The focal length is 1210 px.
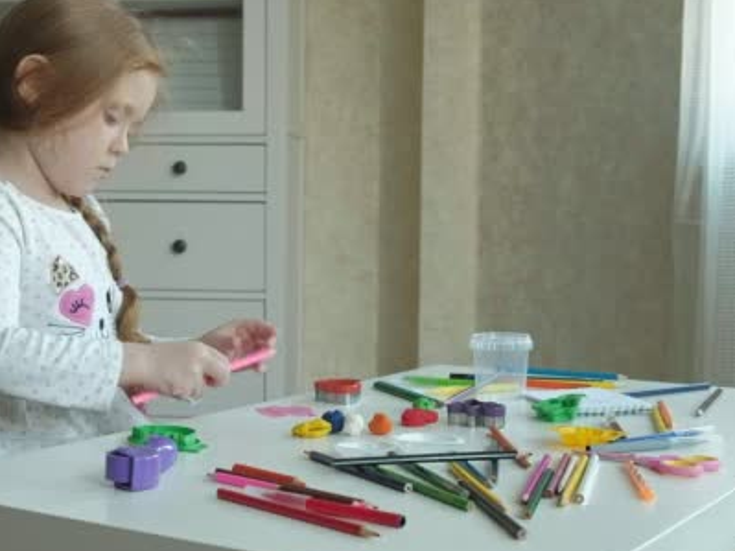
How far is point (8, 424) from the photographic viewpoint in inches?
47.1

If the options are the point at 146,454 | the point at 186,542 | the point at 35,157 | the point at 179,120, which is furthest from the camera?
the point at 179,120

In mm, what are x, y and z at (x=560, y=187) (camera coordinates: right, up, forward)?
(436, 199, 2746)

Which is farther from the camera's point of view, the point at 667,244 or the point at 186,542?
the point at 667,244

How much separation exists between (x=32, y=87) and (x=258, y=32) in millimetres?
1492

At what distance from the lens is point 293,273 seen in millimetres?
2833

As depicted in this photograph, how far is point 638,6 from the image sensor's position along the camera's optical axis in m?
2.62

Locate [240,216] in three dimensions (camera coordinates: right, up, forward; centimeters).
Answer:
(-28, 13, 261)

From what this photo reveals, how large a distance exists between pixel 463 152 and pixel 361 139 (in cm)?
29

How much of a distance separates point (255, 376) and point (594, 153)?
0.90 m

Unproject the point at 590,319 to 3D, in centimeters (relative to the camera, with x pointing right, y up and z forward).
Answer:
(50, -10, 273)

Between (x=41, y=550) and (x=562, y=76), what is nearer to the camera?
(x=41, y=550)

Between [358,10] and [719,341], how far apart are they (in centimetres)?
123

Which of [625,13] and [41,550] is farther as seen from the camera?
[625,13]

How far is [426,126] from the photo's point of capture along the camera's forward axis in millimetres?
2792

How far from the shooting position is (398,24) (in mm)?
2896

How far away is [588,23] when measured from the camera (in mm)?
2680

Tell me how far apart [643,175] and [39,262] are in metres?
1.72

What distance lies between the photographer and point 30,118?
1.19 metres

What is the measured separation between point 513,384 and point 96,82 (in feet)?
1.67

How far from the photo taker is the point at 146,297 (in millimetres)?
2621

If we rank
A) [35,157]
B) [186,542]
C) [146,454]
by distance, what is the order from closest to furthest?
[186,542]
[146,454]
[35,157]

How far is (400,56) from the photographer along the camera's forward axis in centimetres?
290
